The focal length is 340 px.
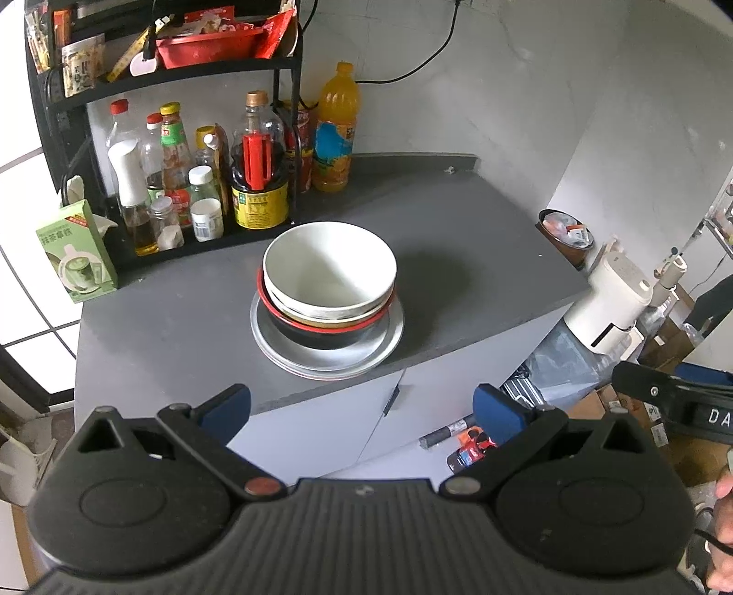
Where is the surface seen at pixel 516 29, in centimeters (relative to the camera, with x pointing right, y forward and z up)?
(39.5, 60.3, 71.4)

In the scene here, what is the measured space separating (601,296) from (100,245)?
3.757 ft

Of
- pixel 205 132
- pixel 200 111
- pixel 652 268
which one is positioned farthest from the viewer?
pixel 652 268

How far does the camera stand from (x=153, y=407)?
35.2 cm

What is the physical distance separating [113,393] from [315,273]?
33.1 cm

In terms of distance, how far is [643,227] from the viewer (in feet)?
2.94

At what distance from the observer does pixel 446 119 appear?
30.77 inches

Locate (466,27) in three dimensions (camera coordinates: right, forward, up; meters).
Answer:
(0.237, 0.575, 0.648)

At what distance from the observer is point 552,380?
3.153 feet

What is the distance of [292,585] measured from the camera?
0.112 ft

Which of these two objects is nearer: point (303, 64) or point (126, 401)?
point (126, 401)

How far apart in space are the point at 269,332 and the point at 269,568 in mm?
382

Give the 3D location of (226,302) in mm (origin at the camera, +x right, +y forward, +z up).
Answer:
(-211, 482, -1)

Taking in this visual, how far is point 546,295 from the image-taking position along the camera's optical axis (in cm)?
60.6

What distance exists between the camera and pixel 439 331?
0.51 metres

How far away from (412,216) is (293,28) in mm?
450

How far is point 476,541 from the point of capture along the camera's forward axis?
42 mm

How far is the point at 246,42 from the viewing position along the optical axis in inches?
14.54

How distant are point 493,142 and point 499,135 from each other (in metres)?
0.03

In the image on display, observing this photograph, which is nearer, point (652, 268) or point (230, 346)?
point (230, 346)

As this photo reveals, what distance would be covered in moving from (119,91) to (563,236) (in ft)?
4.20

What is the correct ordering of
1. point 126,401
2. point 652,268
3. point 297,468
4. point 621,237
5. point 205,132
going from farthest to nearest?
point 621,237
point 652,268
point 297,468
point 205,132
point 126,401
